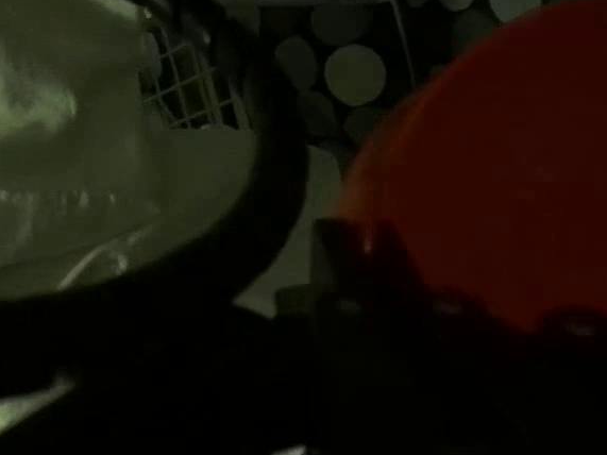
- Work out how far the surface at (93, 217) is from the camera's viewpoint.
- approximately 0.399 metres
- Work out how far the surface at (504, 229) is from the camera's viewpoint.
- approximately 0.211 metres
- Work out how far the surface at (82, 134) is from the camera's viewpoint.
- approximately 0.406 metres
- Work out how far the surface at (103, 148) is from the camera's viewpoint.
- approximately 0.413 metres
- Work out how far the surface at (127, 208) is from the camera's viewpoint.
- approximately 0.412 metres
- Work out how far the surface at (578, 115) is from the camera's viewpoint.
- approximately 0.199 metres
